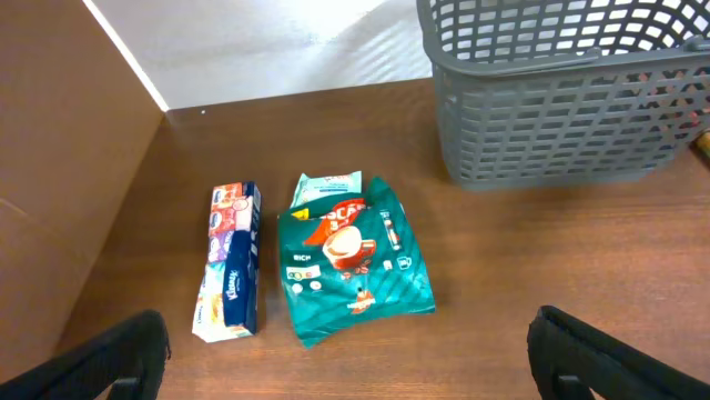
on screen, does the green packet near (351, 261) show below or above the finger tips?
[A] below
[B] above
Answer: [B]
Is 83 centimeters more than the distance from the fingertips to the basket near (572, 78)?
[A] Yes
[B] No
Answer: [A]
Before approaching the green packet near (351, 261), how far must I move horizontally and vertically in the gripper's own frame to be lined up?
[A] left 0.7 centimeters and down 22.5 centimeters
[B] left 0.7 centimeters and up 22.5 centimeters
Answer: [A]
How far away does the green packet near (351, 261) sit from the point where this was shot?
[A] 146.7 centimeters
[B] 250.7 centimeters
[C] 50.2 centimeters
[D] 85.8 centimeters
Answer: [C]
